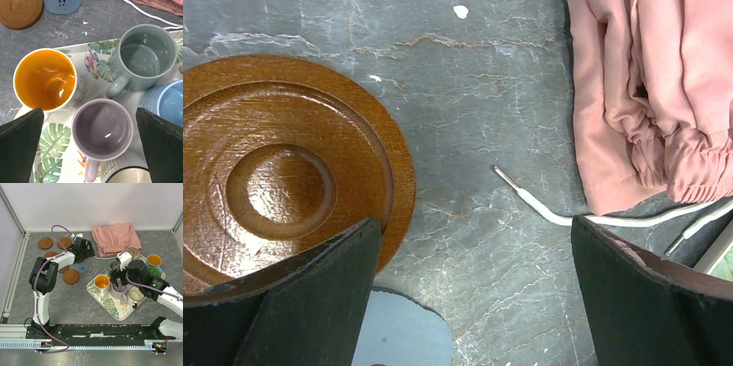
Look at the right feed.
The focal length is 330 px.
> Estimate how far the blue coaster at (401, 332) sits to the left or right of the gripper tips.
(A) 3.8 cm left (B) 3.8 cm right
A
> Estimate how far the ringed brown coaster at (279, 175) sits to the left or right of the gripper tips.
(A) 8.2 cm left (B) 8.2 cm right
A
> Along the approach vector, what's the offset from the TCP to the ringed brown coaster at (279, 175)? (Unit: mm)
10 mm
